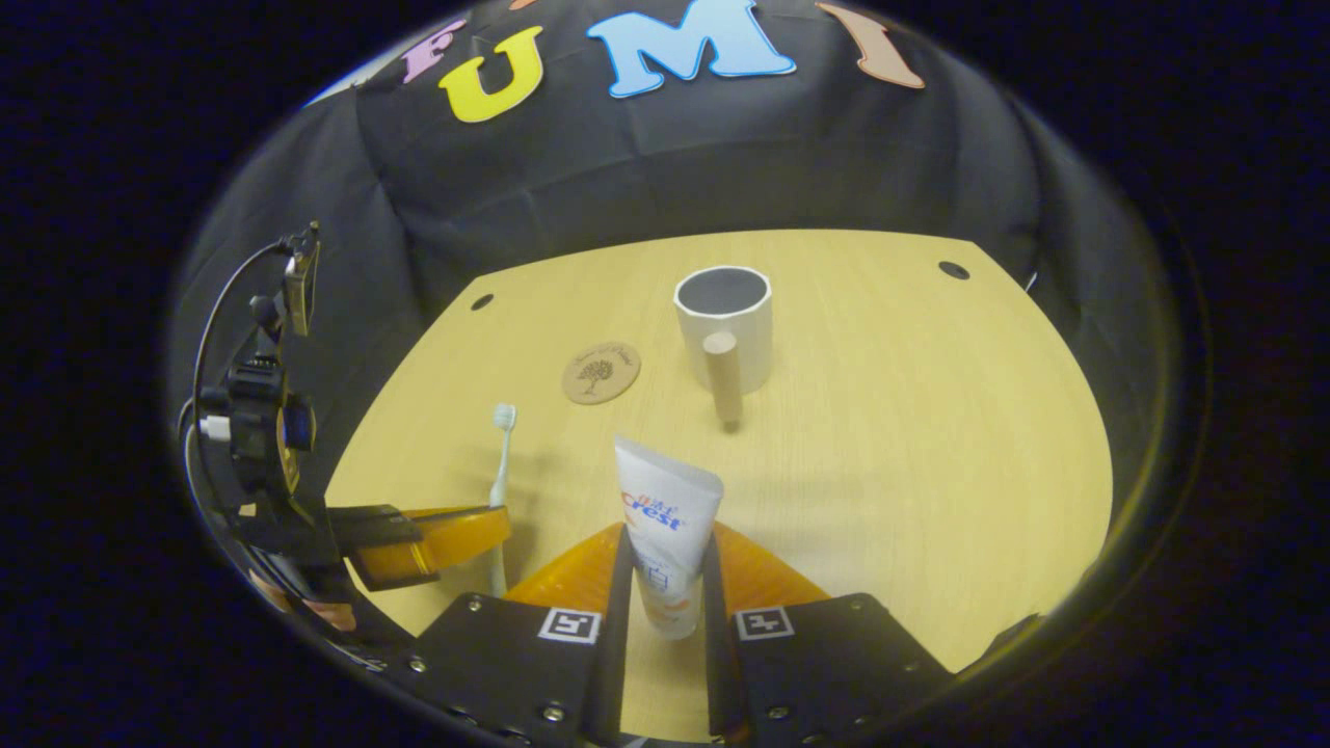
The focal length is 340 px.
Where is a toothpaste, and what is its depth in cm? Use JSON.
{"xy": [671, 491], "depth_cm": 10.7}
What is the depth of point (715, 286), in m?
0.281
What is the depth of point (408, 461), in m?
0.335
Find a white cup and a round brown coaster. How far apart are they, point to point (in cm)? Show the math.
White cup: at (722, 294), depth: about 28.6 cm
Round brown coaster: at (603, 370), depth: about 35.5 cm
Offset across the image: about 13.9 cm
Depth offset = 35.5 - 28.6 = 6.9 cm
Straight-line distance = sqrt(offset across the image^2 + depth offset^2) = sqrt(13.9^2 + 6.9^2) = 15.5 cm
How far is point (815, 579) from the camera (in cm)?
17.1
